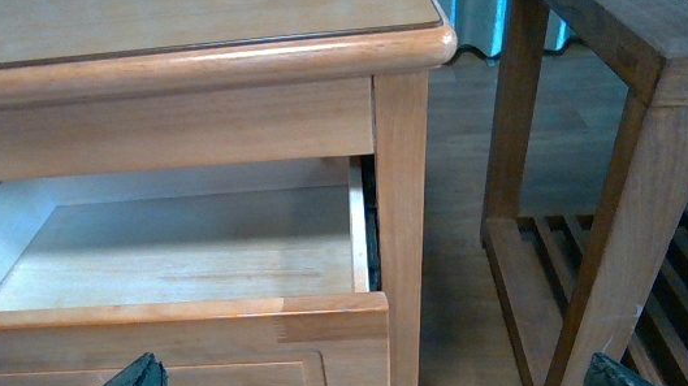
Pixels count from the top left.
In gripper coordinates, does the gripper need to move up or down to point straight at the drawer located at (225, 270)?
Down
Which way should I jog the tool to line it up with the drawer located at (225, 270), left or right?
Left
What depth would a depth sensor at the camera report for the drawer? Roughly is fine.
19 in
